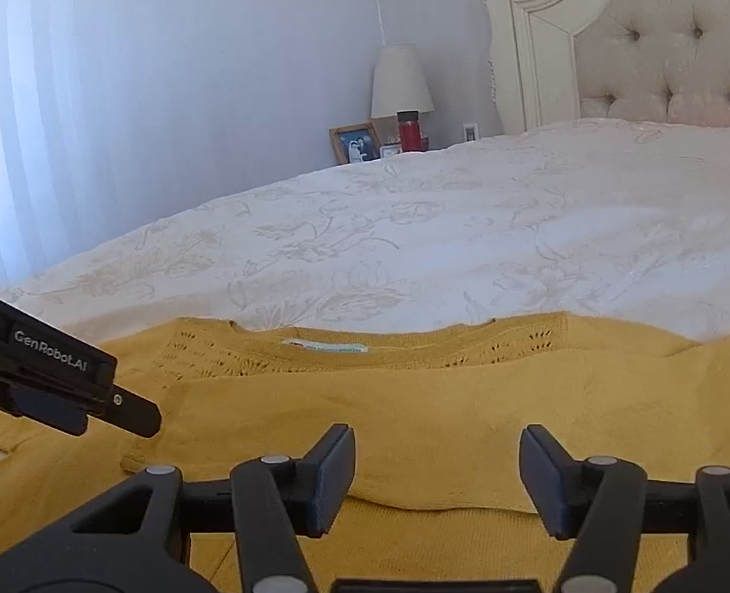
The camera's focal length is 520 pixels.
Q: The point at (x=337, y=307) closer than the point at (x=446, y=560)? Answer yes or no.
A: No
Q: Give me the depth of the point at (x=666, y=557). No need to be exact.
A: 13 centimetres
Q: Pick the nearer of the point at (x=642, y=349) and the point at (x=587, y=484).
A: The point at (x=587, y=484)
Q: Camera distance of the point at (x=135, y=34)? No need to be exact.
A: 126 centimetres
